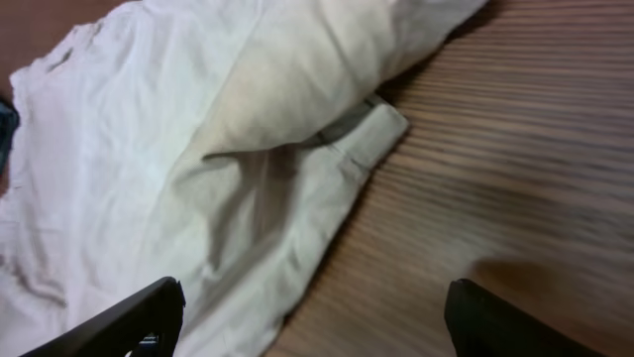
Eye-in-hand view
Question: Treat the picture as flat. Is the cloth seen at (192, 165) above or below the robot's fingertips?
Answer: In the picture, the cloth seen at (192, 165) is above the robot's fingertips.

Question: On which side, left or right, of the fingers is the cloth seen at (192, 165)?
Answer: It's left for the cloth seen at (192, 165).

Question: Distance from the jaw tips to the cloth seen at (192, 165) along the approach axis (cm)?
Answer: The cloth seen at (192, 165): 3.6 centimetres.

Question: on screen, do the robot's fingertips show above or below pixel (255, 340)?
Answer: In the image, the robot's fingertips are above pixel (255, 340).

